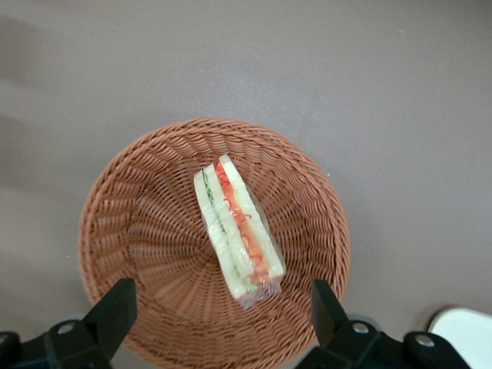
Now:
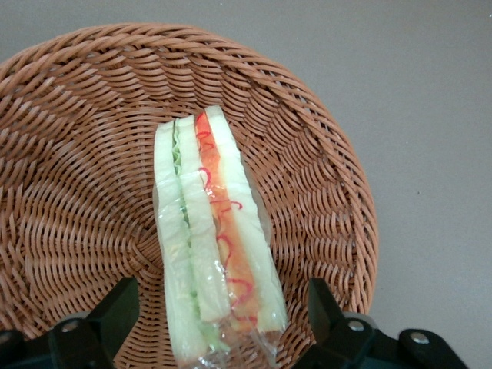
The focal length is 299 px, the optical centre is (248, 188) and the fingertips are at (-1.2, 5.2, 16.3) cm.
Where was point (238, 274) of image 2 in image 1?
[254, 253]
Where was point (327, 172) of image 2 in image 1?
[302, 179]
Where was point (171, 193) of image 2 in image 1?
[212, 217]
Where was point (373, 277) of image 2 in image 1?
[348, 240]
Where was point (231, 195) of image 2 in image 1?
[244, 211]
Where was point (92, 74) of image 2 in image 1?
[150, 157]
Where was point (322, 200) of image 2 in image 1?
[306, 195]
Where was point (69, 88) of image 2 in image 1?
[139, 168]
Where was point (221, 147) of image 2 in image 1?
[233, 183]
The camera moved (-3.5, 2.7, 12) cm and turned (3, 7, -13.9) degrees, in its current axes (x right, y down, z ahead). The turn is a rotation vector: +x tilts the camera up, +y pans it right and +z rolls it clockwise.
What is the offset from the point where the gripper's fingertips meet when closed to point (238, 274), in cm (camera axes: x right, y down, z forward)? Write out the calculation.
Match in image 1: (254, 253)
Lens distortion: small
Without the rotation = (254, 253) rotated by (-3, -7, 13.9) degrees = (199, 265)
Parallax in x = 199 - 238 = -39 px
Pixels from centre = 199 - 248 = -49 px
Depth = (focal length * move right - pixels from centre * move ahead) / parallax = (299 * (-3.5) - (-49) * 12) / (-39) = (-1046.5 - (-588)) / (-39) = -458.5 / (-39) = 11.8 cm
Right of the camera = (x - centre x) * depth / focal length = (238 - 248) * 11.8 / 299 = -0.4 cm
Down from the camera = (y - centre y) * depth / focal length = (274 - 188) * 11.8 / 299 = 3.4 cm
From the fingertips = (right, down, depth) - fingertips = (-0.4, 3.4, 11.8) - (-1.2, 5.2, 16.3) = (0.8, -1.8, -4.5) cm
Would the fingertips close on that exact spot? no
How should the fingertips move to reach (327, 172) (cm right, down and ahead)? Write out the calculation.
Match in image 1: (302, 179)
Lens distortion: small
Without the rotation = (302, 179) rotated by (-3, -7, 13.9) degrees = (264, 203)
Parallax in x = 264 - 327 = -63 px
Pixels from centre = 264 - 248 = 16 px
Depth = (focal length * move right - pixels from centre * move ahead) / parallax = (299 * (-3.5) - 16 * 12) / (-63) = (-1046.5 - 192) / (-63) = -1238.5 / (-63) = 19.7 cm
Right of the camera = (x - centre x) * depth / focal length = (327 - 248) * 19.7 / 299 = 5.2 cm
Down from the camera = (y - centre y) * depth / focal length = (172 - 188) * 19.7 / 299 = -1.1 cm
From the fingertips = (right, down, depth) - fingertips = (5.2, -1.1, 19.7) - (-1.2, 5.2, 16.3) = (6.4, -6.3, 3.4) cm
Would the fingertips close on that exact spot? no
